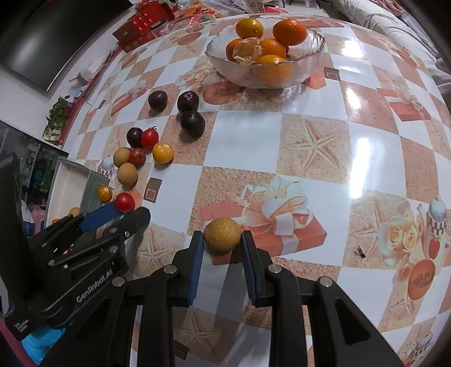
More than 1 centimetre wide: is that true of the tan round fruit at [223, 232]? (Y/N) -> Y.
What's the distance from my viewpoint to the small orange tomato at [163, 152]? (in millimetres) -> 160
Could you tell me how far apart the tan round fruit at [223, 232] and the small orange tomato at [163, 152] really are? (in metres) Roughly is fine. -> 0.10
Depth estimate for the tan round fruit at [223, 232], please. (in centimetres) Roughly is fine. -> 11
